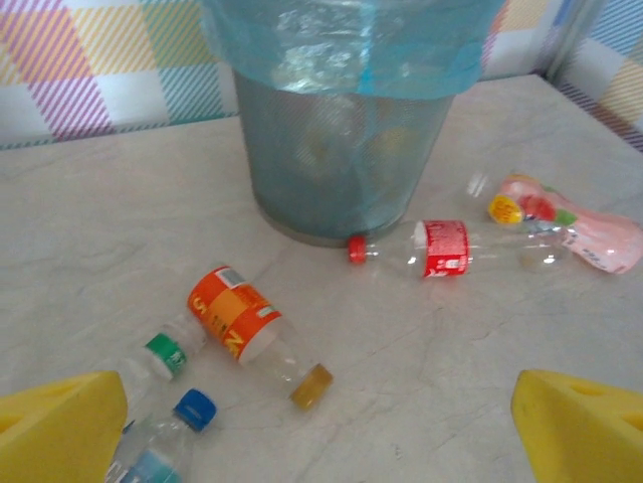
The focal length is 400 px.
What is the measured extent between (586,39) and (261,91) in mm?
760

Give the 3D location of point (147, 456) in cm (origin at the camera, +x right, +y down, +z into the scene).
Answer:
(-12.5, 15.7, 28.8)

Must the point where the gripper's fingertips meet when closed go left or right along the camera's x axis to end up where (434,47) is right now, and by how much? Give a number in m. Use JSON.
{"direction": "right", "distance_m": 0.085}

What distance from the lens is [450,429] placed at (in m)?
0.353

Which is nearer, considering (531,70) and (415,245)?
(415,245)

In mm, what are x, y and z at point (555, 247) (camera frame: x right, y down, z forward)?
(285, 5, 465)

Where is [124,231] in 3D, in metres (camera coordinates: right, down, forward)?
(-0.234, -0.013, 0.479)

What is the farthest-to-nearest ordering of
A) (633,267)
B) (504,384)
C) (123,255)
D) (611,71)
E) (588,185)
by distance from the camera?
(611,71) → (588,185) → (633,267) → (123,255) → (504,384)

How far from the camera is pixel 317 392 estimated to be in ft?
1.104

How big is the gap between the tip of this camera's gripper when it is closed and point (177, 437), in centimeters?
27.9

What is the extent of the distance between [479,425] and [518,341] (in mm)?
105

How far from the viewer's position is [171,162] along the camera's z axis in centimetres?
56.7

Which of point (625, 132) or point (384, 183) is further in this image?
point (625, 132)

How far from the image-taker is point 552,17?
2.462 ft

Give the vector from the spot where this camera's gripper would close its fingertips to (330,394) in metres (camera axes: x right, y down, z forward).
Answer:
(0.012, 0.107, 0.275)

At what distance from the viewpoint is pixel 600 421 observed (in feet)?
0.218

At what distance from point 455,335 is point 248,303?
21.9 centimetres

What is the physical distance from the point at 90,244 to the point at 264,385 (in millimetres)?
273

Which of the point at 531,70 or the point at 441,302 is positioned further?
the point at 531,70

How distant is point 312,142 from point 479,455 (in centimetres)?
31.3

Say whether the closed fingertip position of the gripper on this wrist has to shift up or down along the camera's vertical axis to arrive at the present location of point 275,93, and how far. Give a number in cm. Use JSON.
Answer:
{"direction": "up", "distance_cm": 16.3}

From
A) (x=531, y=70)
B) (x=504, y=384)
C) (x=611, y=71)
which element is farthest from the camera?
(x=531, y=70)

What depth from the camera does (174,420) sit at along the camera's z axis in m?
0.331

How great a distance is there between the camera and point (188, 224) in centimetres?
49.2

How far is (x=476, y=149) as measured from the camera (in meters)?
0.626

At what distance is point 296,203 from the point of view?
1.431 ft

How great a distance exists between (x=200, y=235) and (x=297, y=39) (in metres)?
0.283
